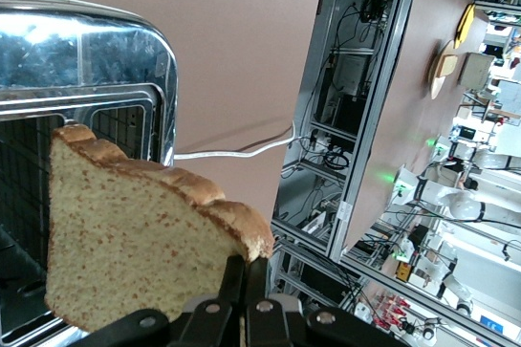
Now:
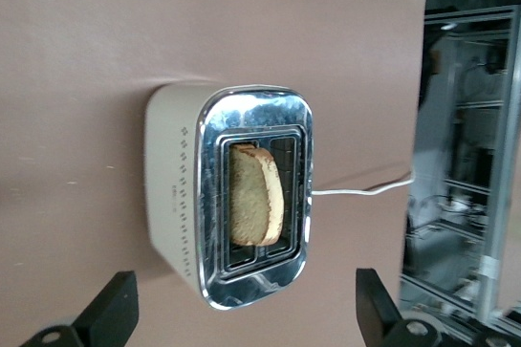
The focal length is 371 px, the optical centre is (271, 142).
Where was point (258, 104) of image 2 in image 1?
[64, 39]
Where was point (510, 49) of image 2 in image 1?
[394, 0]
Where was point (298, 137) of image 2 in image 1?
[151, 104]
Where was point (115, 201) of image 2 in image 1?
out of view
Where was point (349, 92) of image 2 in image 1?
[232, 26]
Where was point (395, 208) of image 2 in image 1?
[271, 168]
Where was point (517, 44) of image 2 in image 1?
out of view
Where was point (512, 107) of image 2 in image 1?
[387, 61]
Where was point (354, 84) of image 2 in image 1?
[239, 16]
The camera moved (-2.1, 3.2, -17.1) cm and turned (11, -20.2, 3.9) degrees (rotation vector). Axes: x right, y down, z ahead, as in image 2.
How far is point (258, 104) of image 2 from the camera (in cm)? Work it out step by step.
In image 1: (64, 39)
Lens distortion: small
Corrected for the turn = (64, 39) rotated by (-11, 20.2, -3.9) degrees = (213, 129)
Parallax in x = 213 − 258 = -45 px
Pixels from centre = 213 − 271 = -58 px
Depth = (focal length × move right − pixels from centre × move ahead) / parallax = (371 × (-2.1) − (-58) × (-17.1)) / (-45) = (-779.1 − 991.8) / (-45) = -1770.9 / (-45) = 39.4 cm
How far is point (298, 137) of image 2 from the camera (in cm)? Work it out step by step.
In image 1: (151, 104)
Lens distortion: small
Corrected for the turn = (151, 104) rotated by (-11, 20.2, -3.9) degrees = (286, 180)
Parallax in y = 180 − 137 = 43 px
Pixels from centre = 180 − 142 = 38 px
Depth = (focal length × move down − pixels from centre × move ahead) / parallax = (371 × 3.2 − 38 × (-17.1)) / 43 = (1187.2 − (-649.8)) / 43 = 1837 / 43 = 42.7 cm
